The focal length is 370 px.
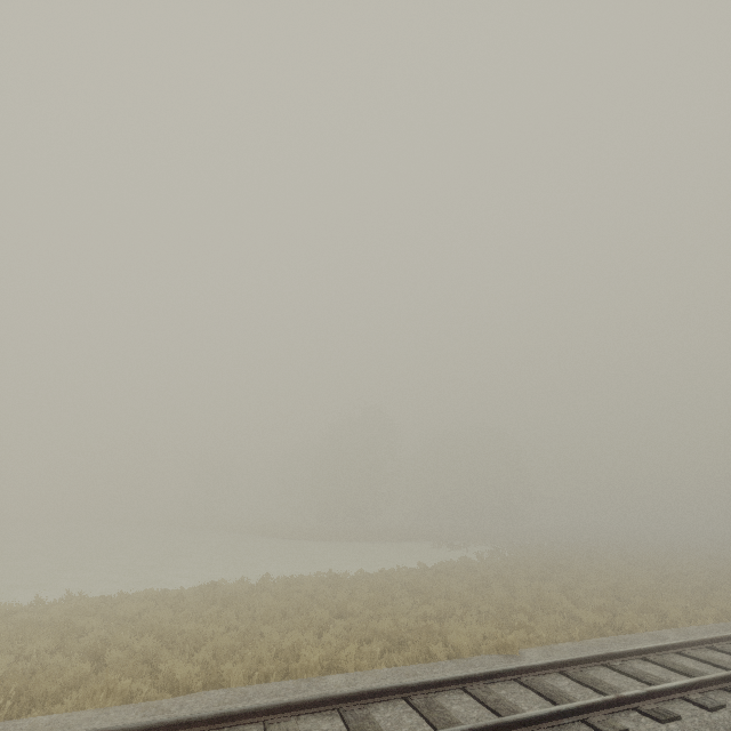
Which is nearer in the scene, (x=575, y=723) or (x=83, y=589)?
(x=575, y=723)

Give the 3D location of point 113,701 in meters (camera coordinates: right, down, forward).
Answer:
(-4.59, 6.13, 6.66)

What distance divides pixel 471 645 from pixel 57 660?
32.3 ft

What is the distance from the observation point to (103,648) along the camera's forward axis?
894 cm

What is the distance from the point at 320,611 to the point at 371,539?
104 ft

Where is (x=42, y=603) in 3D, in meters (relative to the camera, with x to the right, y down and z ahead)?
(-11.67, 8.61, 13.22)

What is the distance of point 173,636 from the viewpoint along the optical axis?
1025 centimetres

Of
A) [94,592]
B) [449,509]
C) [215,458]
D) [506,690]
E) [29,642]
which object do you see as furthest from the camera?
[215,458]

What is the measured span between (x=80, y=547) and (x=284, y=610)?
111ft

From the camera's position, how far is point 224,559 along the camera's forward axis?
96.9 ft

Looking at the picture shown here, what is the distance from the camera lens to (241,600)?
1391 centimetres

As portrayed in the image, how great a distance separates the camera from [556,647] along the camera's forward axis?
965 cm

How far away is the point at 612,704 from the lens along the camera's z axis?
6.26 meters

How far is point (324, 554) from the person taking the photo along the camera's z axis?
32562mm

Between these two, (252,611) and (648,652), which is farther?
(252,611)

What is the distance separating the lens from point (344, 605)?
12945 millimetres

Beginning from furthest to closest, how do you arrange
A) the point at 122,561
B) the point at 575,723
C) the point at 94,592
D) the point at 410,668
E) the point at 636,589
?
the point at 122,561 > the point at 94,592 > the point at 636,589 > the point at 410,668 > the point at 575,723

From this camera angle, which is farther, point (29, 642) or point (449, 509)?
point (449, 509)

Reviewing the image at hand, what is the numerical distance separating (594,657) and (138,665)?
32.9 ft

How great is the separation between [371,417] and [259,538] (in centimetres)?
2123
